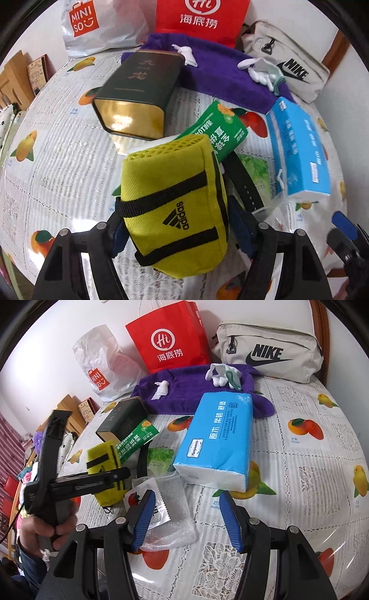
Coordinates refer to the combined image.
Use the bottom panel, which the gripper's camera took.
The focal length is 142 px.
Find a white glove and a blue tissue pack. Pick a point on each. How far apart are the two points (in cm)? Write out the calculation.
White glove: pixel (219, 374), depth ≈ 32.7 cm
Blue tissue pack: pixel (219, 441), depth ≈ 16.5 cm
Difference across the image ≈ 20.8 cm
Depth difference = 32.7 - 16.5 = 16.2 cm
Total distance = √(difference across the image² + depth difference²) = √(20.8² + 16.2²) = 26.4 cm
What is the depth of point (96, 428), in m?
0.43
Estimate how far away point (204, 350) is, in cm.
36.8
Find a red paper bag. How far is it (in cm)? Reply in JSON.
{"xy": [170, 339], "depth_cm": 33.5}
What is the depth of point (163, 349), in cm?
37.2
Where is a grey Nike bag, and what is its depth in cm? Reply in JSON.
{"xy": [270, 353], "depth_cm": 26.4}
